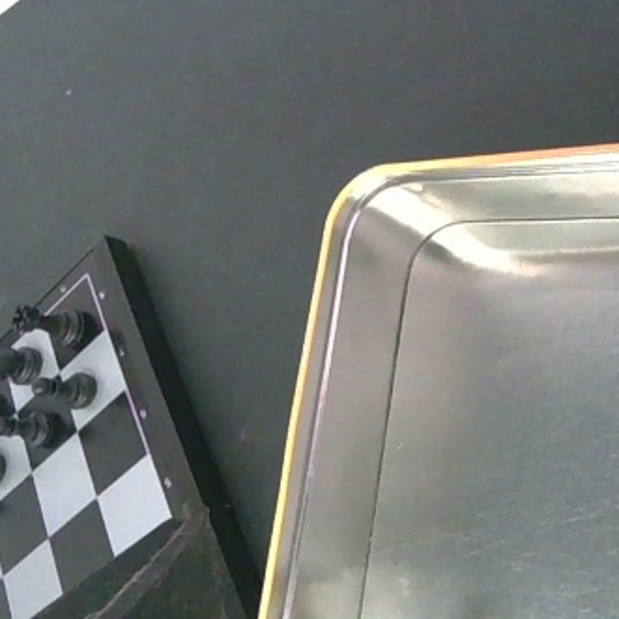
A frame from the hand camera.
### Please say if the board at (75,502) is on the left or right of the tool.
left

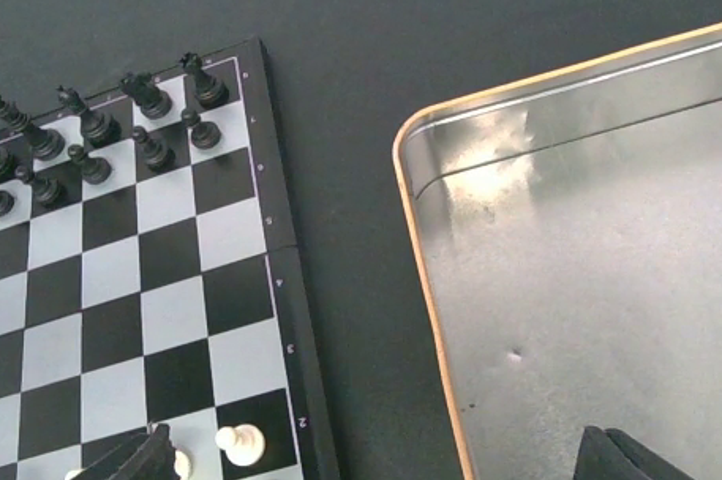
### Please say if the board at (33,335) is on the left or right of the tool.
left

